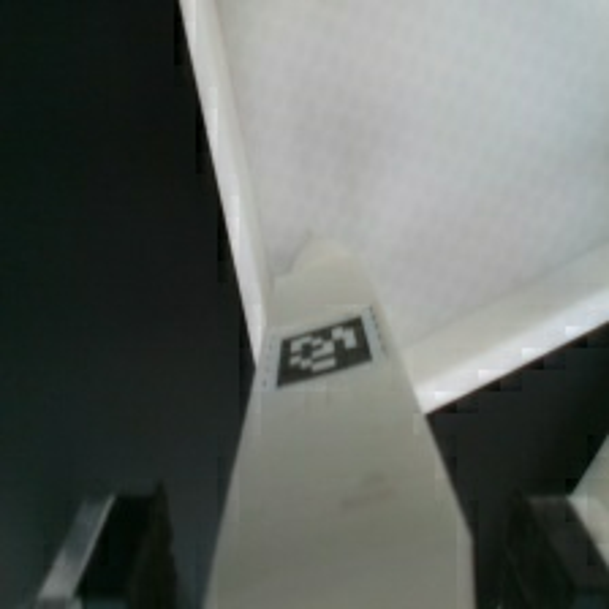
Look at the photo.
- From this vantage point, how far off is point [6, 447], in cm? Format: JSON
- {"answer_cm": 18.9}
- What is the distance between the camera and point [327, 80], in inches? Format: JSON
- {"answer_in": 6.5}
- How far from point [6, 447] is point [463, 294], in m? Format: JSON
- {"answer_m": 0.200}
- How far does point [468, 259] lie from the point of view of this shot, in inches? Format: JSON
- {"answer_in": 6.9}
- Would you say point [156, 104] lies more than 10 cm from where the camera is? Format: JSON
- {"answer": true}
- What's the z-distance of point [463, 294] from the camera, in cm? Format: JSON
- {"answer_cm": 17.6}
